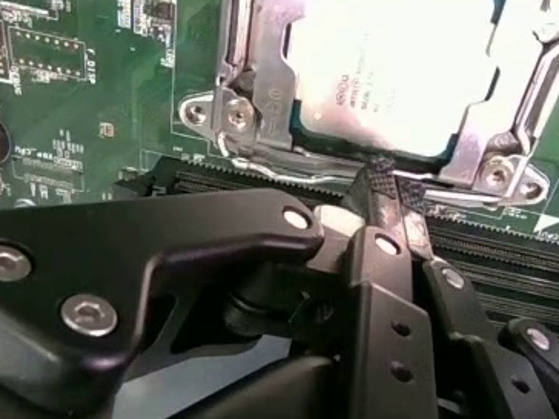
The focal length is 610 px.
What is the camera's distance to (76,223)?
0.09 metres

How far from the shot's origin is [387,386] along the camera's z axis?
0.249ft

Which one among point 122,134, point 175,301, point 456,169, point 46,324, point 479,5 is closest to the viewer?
point 46,324

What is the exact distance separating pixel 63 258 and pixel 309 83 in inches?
3.43

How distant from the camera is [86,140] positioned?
0.593ft

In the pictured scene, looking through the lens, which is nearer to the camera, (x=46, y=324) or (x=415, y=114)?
(x=46, y=324)

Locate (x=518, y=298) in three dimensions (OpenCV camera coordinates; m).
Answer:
(0.074, 0.028, 0.182)

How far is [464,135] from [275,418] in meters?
0.10

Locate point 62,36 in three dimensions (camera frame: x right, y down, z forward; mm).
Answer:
(-55, -44, 164)

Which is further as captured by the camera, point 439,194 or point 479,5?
point 439,194

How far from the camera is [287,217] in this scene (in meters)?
0.11

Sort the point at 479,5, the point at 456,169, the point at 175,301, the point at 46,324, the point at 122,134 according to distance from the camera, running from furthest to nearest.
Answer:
the point at 122,134
the point at 456,169
the point at 479,5
the point at 175,301
the point at 46,324

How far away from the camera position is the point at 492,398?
0.08 meters

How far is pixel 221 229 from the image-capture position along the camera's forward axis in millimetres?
100

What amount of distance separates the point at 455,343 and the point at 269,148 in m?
0.08

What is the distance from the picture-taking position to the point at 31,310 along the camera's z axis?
0.07 metres

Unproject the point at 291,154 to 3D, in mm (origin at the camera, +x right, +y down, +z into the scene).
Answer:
(3, -15, 166)

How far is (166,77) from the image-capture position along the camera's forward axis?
0.542 feet

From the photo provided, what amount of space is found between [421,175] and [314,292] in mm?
64

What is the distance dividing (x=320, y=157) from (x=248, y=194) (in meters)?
0.05

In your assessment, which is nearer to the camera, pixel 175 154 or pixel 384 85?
pixel 384 85

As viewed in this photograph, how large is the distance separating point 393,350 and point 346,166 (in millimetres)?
86

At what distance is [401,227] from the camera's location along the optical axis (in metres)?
0.13
